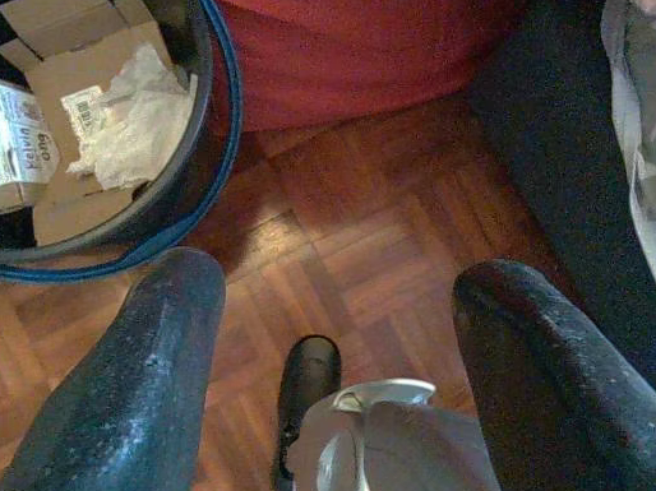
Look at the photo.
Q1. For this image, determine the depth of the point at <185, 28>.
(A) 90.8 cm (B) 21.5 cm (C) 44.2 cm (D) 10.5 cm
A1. C

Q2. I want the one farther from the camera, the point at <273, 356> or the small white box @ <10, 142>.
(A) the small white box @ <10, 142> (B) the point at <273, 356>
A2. B

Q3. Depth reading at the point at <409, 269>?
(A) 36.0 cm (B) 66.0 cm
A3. B

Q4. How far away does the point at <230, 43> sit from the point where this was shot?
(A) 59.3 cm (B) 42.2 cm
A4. B

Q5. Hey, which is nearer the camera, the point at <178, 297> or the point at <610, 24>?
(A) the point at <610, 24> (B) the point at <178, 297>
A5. B

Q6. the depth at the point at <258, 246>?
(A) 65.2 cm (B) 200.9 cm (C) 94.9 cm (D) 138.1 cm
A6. A

